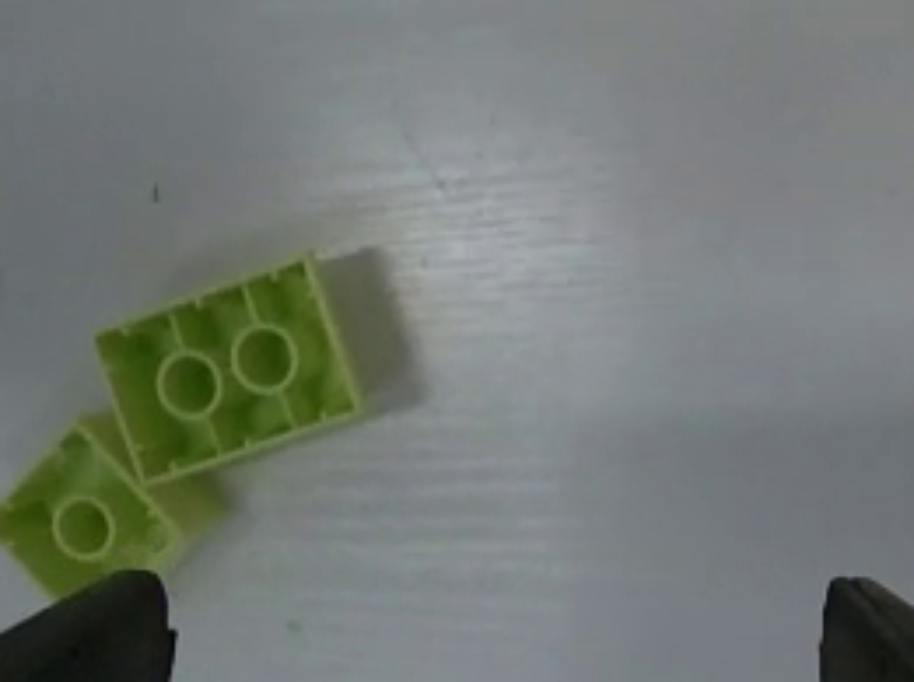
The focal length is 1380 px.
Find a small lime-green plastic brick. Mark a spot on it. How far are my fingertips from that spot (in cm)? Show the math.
Where the fingertips would meet: at (488, 607), depth ≈ 14.9 cm
Small lime-green plastic brick: at (236, 372), depth ≈ 25.4 cm
Ahead = object depth − fingertip depth = 25.4 − 14.9 = 10.5 cm
Right of the fingertips ≈ -5.1 cm
Down from the fingertips ≈ -3.0 cm
Straight-line distance = √(ahead² + right² + down²) = √(10.5² + (-5.1)² + (-3.0)²) = 12.1 cm
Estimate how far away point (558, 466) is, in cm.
26.8
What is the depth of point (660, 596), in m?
0.268
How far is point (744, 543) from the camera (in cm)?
26.3
